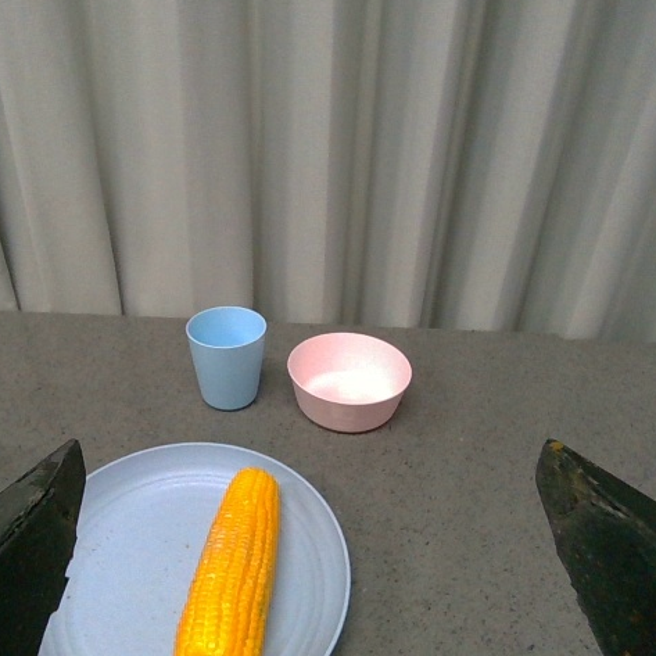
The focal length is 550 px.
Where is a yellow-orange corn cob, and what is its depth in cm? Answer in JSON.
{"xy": [230, 592], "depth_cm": 32.4}
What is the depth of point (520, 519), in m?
0.43
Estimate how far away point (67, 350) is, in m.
0.65
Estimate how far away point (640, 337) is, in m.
0.68
